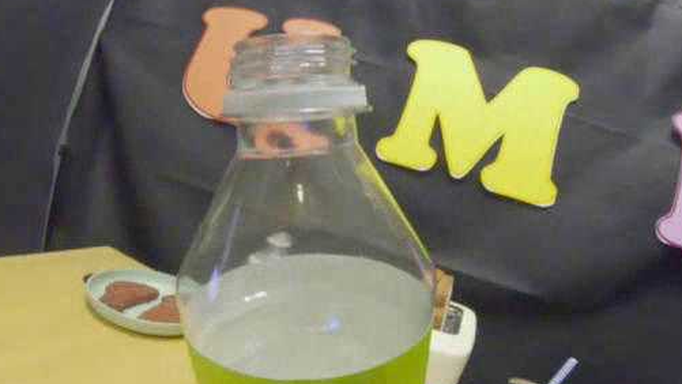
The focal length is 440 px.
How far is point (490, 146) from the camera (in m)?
0.71
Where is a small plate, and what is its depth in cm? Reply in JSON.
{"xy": [125, 319], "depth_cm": 57.4}
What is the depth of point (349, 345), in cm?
8.9
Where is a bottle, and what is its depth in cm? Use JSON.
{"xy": [306, 274], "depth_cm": 9.1}
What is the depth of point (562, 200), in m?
0.67
